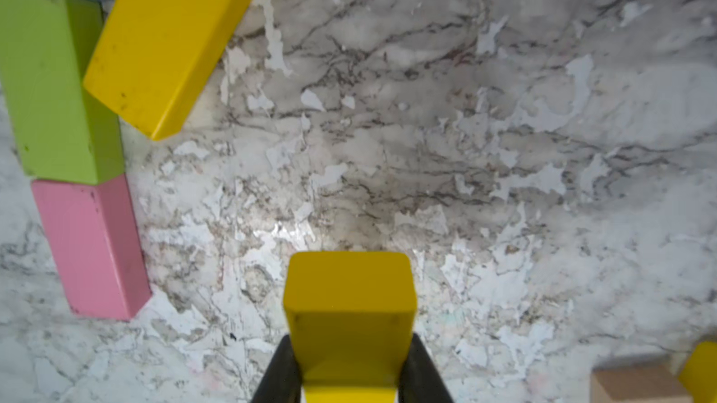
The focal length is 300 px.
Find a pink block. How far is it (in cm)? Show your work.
Location: (89, 219)
Edges: (79, 184), (108, 318)
Span in the image = sqrt((108 - 79)^2 + (318 - 184)^2) = 137 px
Actual span ≈ 5.9 cm
Depth = focal length * actual span / span in the image = 300 * 5.9 / 137 = 12.9 cm
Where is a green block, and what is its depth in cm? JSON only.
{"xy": [43, 28], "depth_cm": 9.8}
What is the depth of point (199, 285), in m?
0.14
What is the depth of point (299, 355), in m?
0.08
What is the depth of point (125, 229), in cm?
13.0
